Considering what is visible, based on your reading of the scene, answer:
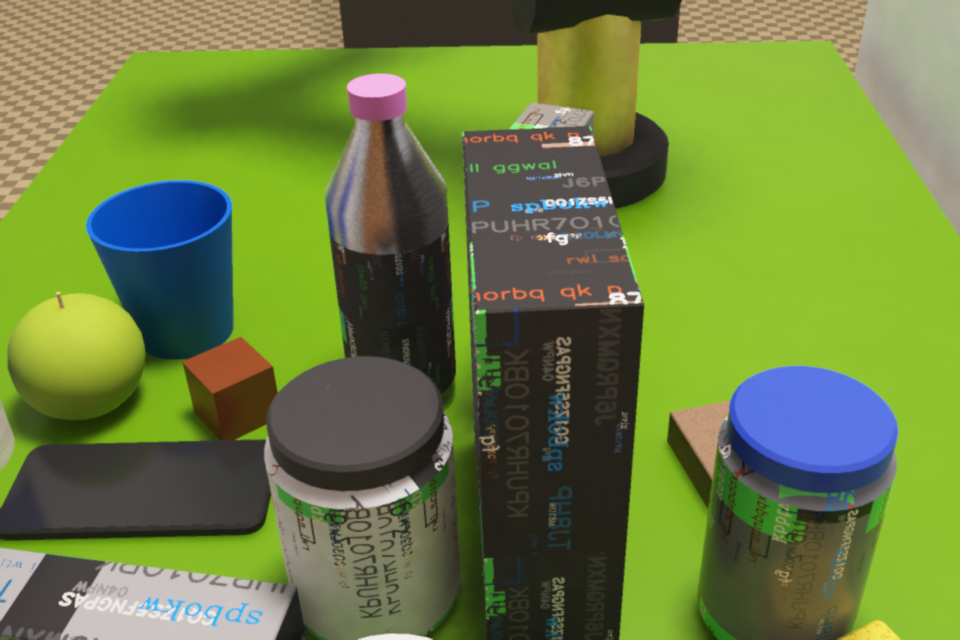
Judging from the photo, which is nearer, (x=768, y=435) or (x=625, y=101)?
(x=768, y=435)

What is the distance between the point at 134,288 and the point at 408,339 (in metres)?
0.18

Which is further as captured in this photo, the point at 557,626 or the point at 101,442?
the point at 101,442

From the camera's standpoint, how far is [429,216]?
0.57 metres

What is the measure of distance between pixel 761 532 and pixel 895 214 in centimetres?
46.6

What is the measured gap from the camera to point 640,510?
57.8 centimetres

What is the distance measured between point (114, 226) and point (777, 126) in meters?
0.58

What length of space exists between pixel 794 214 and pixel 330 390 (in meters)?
0.49

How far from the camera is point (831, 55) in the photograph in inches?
43.03

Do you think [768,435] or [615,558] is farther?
[615,558]

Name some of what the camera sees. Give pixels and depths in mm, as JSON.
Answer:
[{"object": "bottle", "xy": [391, 239], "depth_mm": 565}, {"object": "cube", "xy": [231, 388], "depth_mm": 615}]

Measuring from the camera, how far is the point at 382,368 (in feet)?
1.61

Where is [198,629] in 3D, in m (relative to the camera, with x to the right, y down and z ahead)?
(-0.125, 0.137, 0.473)

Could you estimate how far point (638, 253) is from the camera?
0.79 m

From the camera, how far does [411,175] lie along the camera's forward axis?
0.56 metres

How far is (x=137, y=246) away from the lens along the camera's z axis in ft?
2.34

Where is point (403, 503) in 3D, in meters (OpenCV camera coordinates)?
(-0.032, 0.078, 0.452)

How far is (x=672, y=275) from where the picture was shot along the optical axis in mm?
766
